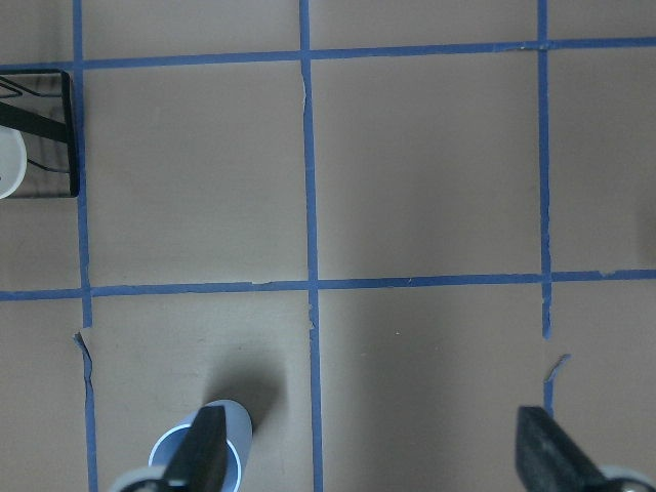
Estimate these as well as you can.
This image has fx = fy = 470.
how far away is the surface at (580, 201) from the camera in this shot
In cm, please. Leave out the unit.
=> 48.8
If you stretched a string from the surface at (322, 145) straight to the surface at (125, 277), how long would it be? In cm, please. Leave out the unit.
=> 25.1
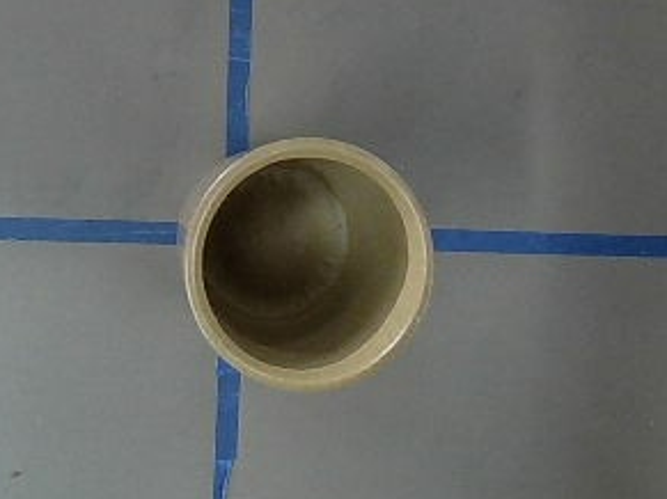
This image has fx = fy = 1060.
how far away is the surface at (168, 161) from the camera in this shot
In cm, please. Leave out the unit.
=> 45.9
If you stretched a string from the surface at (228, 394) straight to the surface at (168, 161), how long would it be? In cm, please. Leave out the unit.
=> 10.8
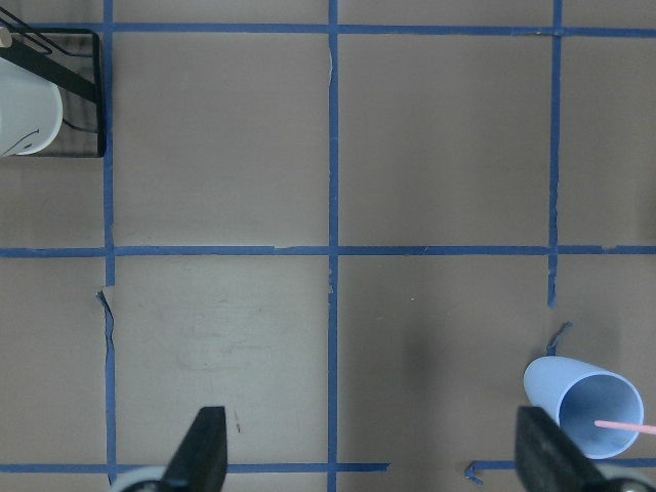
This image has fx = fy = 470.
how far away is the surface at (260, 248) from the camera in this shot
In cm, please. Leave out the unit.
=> 51.6
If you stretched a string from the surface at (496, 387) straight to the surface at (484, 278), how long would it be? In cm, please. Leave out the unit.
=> 12.3
